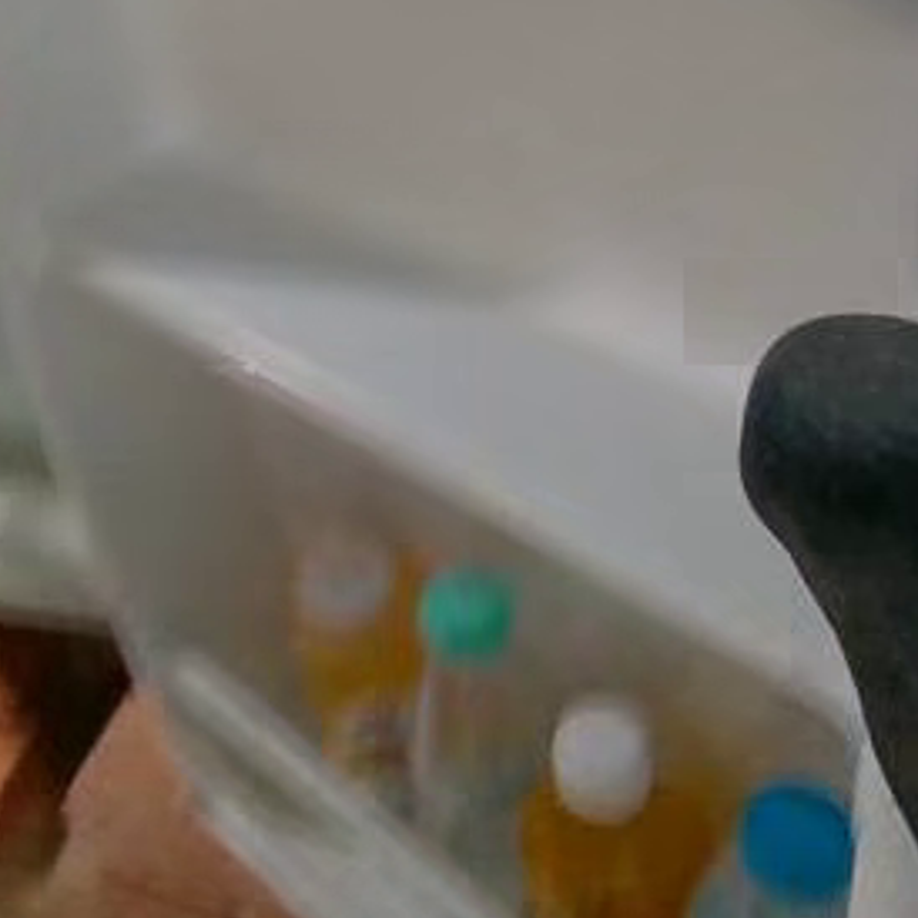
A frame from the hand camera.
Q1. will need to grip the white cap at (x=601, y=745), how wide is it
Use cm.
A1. about 2.9 cm

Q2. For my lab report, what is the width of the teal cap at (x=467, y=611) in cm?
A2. about 3.0 cm

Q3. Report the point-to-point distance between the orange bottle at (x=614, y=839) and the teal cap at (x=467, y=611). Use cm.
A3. about 8.1 cm

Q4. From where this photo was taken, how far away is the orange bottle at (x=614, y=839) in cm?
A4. about 41.6 cm

